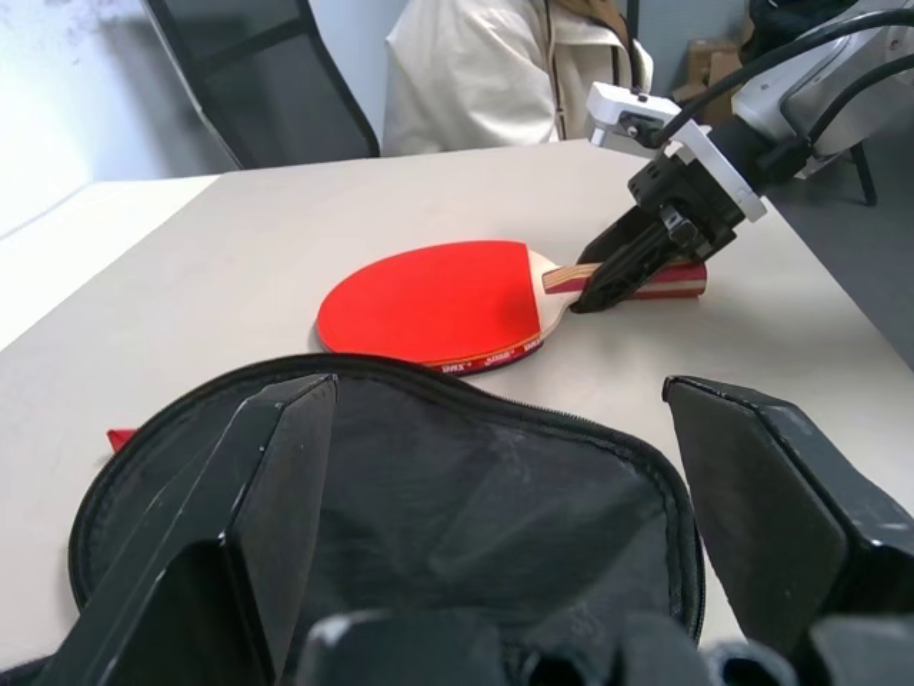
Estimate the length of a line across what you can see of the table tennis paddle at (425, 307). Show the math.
Actual size: about 16.9 cm
Endpoints: (320, 307), (567, 307)
Size in the image = 567 - 320 = 247 px
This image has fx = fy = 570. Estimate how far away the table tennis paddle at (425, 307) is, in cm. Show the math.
Distance from the camera = focal length * actual size / size in the image = 570 * 16.9 / 247 = 39.0 cm
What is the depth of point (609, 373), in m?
0.31
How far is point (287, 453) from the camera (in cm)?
7.5
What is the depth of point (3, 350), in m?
0.42
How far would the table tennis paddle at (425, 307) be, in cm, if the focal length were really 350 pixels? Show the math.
Distance from the camera = focal length * actual size / size in the image = 350 * 16.9 / 247 = 23.9 cm
